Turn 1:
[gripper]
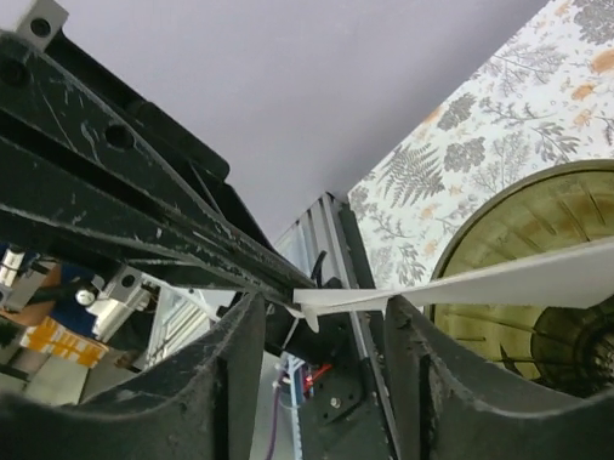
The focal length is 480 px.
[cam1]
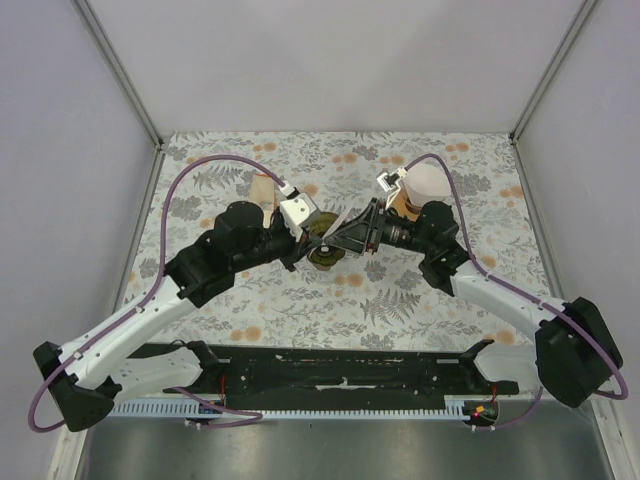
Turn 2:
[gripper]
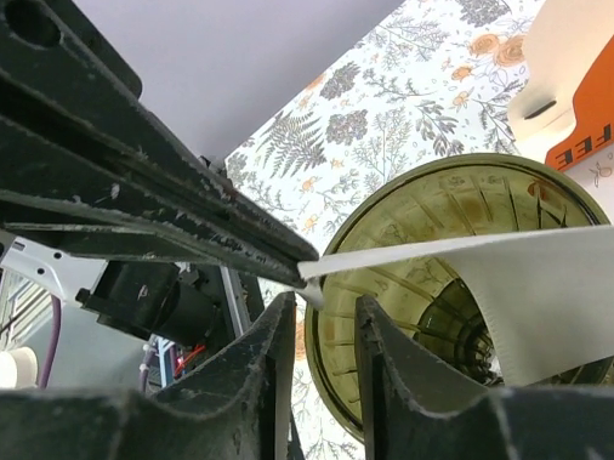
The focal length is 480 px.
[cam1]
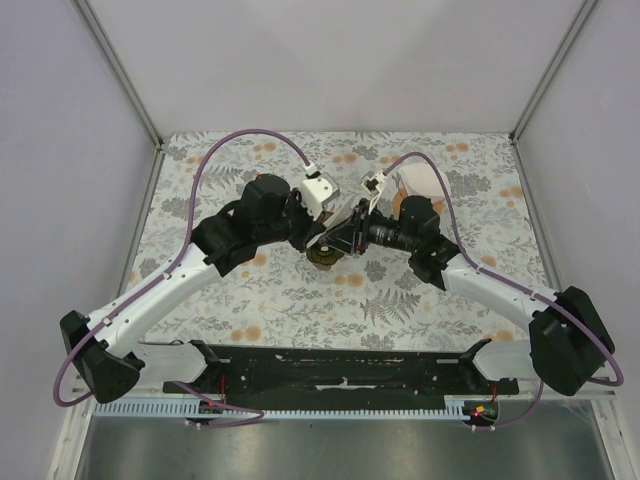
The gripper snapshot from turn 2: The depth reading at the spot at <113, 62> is 146 mm.
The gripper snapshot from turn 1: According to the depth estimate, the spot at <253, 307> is 131 mm from the camera.
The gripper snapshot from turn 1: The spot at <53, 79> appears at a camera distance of 152 mm.
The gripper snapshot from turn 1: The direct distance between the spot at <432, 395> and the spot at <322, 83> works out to 685 mm.
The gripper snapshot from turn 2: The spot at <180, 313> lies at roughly 491 mm from the camera.
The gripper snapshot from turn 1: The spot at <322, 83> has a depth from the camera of 713 mm.
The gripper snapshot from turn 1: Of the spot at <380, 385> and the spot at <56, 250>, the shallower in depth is the spot at <380, 385>.
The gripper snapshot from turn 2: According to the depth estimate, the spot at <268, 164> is 640 mm from the camera.
